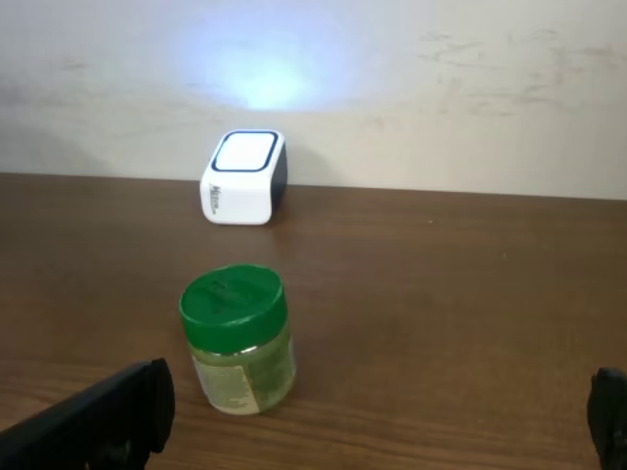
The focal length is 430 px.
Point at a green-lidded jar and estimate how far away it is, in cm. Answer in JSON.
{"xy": [233, 302], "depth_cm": 26.4}
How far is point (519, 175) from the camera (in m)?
0.603
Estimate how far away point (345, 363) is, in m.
0.334
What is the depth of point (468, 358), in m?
0.336
